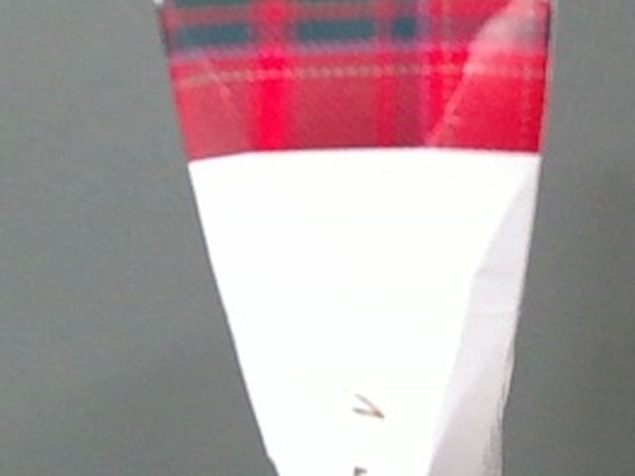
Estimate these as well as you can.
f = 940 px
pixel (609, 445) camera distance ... 48 cm.
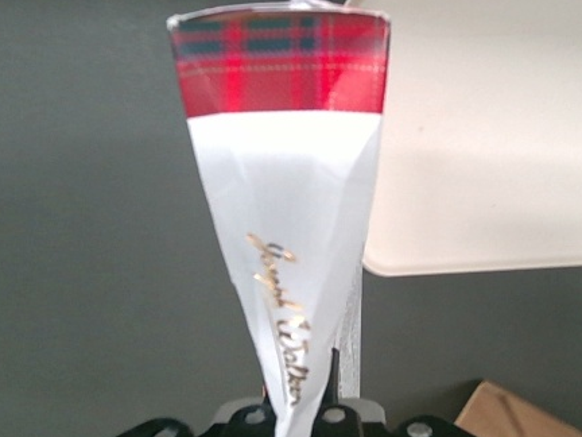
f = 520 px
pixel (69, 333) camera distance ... 56 cm.
